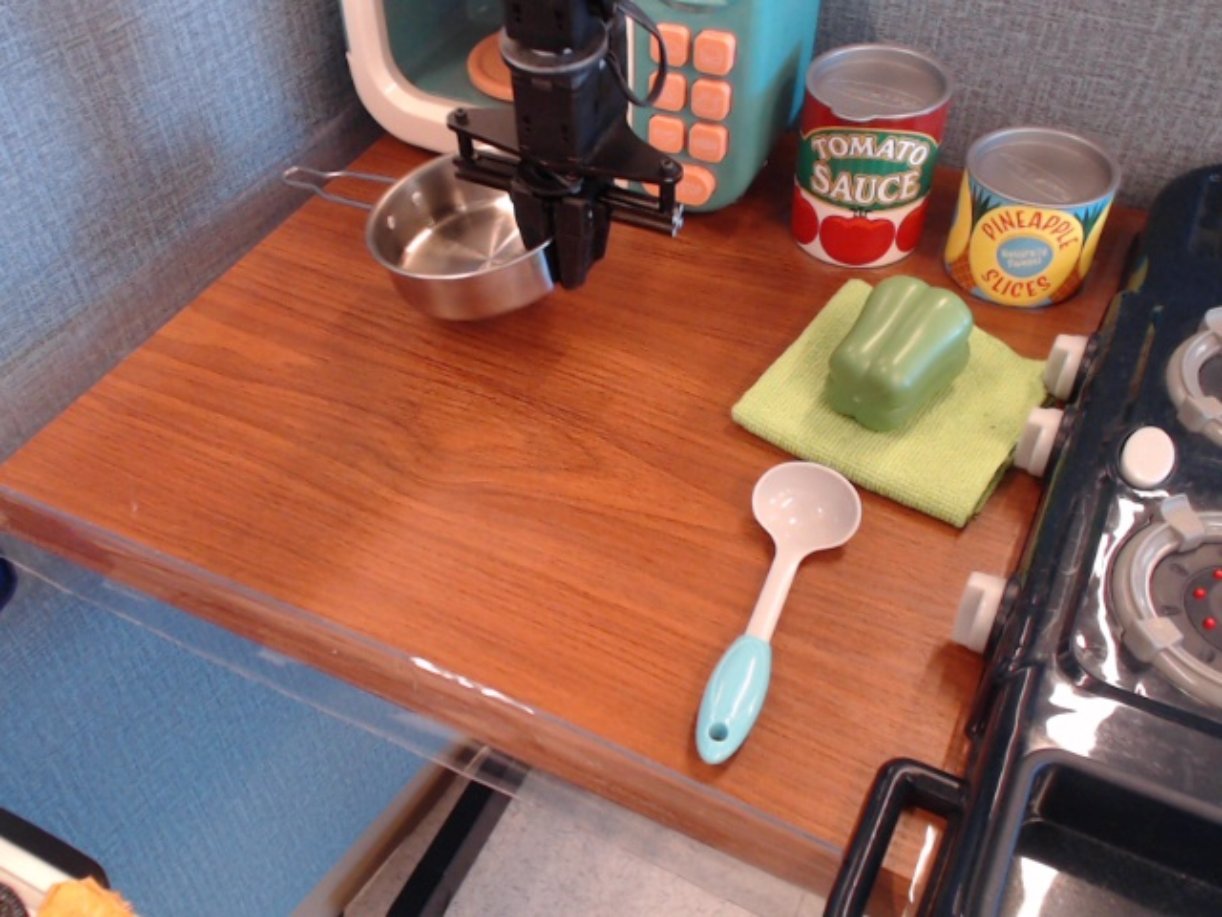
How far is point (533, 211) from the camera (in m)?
0.48
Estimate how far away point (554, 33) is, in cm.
41.1
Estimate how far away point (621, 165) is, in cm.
45.3
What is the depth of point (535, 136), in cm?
45.0
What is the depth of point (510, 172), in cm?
47.4
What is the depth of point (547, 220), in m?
0.49
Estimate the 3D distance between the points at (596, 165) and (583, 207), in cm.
1.8
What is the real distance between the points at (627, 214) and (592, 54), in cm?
6.9
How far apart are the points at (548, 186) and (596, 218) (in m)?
0.03
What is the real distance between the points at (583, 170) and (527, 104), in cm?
3.3
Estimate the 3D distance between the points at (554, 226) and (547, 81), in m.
0.09
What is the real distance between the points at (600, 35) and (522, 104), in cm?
3.9
